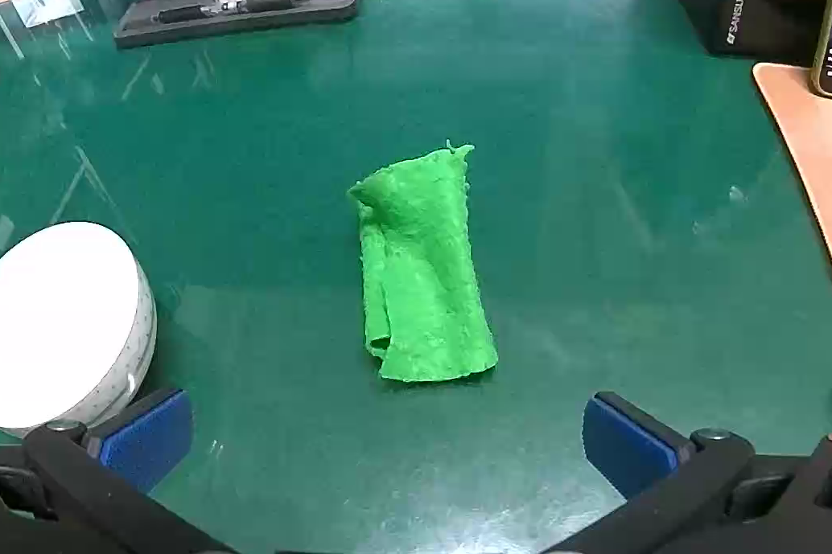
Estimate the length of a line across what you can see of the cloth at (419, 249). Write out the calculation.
True span ≈ 9.9 cm
Edges: (409, 160), (435, 380)
Apparent span = √((435 − 409)² + (380 − 160)²) = 222 px
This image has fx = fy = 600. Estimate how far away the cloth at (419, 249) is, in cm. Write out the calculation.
Depth = focal length × true span / apparent span = 600 × 9.9 / 222 = 26.8 cm
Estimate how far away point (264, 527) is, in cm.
22.8
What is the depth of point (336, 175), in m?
0.337
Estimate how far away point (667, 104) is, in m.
0.337
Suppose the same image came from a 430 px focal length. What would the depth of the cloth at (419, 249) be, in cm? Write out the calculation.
Depth = focal length × true span / apparent span = 430 × 9.9 / 222 = 19.2 cm
